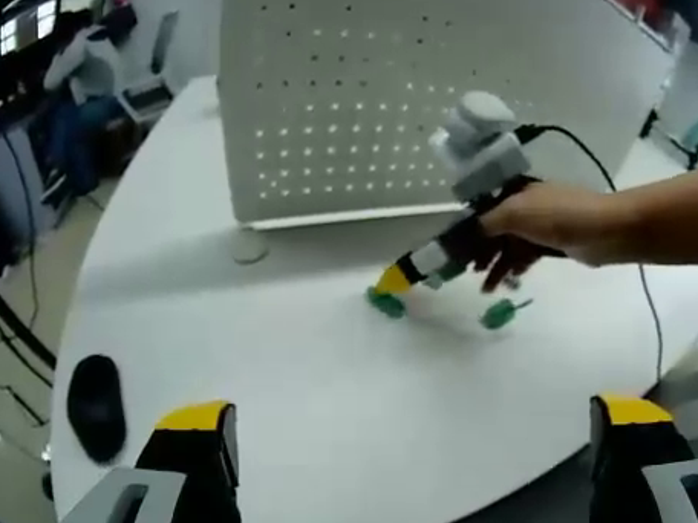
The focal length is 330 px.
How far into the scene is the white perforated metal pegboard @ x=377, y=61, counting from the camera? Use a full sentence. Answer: The estimated depth of the white perforated metal pegboard @ x=377, y=61 from the camera is 10.9 inches.
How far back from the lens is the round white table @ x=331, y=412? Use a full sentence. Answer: Measured from the camera, the round white table @ x=331, y=412 is 9.9 inches away.
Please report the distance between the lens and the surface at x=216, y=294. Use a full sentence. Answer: Measured from the camera, the surface at x=216, y=294 is 12.8 inches away.
